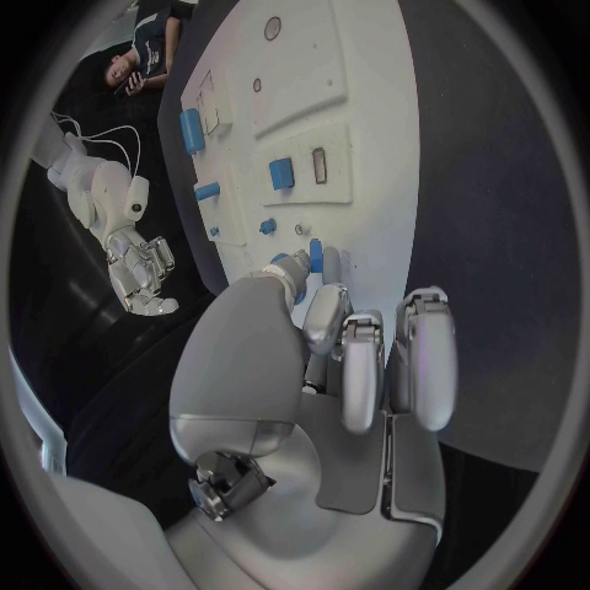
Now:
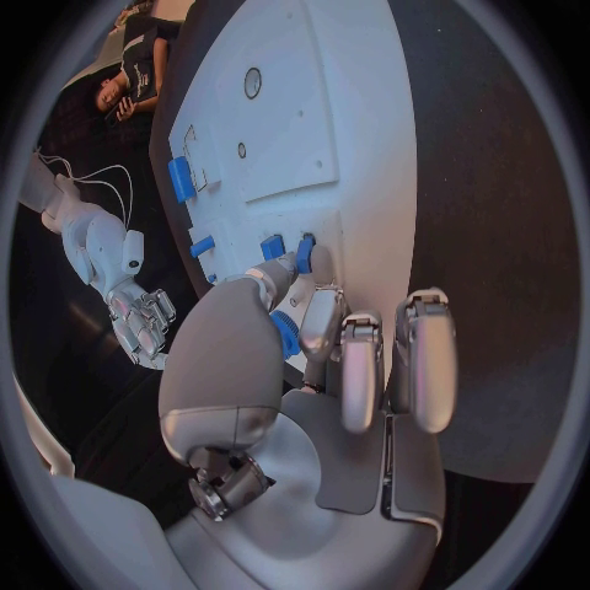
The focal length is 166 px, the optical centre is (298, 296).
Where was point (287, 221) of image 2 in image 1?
[296, 143]
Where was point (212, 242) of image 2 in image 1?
[217, 188]
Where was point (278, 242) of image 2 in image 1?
[287, 165]
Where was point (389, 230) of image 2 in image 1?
[396, 140]
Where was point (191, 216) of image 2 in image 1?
[196, 171]
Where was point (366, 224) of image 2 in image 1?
[375, 135]
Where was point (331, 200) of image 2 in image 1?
[340, 117]
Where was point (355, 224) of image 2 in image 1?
[364, 136]
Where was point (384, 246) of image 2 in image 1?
[393, 156]
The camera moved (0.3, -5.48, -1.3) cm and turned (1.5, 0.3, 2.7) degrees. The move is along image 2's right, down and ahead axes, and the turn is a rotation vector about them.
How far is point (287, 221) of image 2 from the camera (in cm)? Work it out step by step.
In image 1: (296, 143)
Lens distortion: too large to triangulate
Estimated depth ≈ 14.4 cm
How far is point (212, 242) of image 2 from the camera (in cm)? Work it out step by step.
In image 1: (217, 188)
Lens distortion: too large to triangulate
Estimated depth ≈ 23.9 cm
